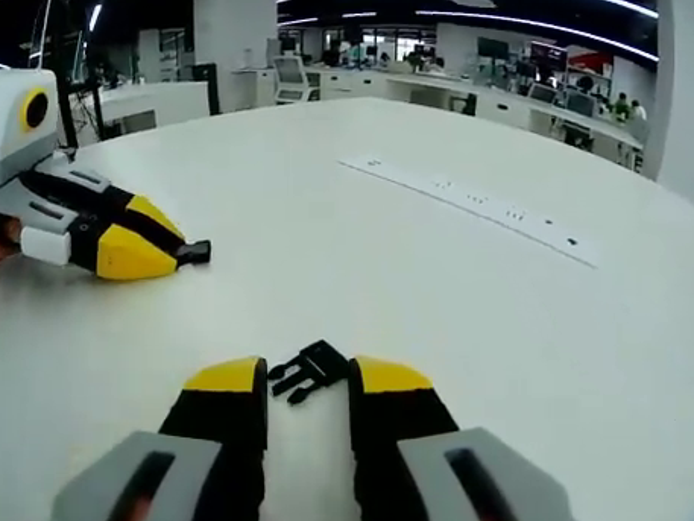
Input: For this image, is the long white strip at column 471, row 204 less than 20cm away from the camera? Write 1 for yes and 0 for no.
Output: 0
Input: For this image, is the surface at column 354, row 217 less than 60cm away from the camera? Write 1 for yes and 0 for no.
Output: 1
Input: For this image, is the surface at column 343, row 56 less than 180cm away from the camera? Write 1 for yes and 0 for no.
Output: 0
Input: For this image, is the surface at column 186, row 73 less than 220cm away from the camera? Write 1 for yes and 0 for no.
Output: 0
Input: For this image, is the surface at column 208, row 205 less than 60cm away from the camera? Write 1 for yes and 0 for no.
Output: 1
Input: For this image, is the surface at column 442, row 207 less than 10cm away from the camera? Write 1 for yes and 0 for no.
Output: 0
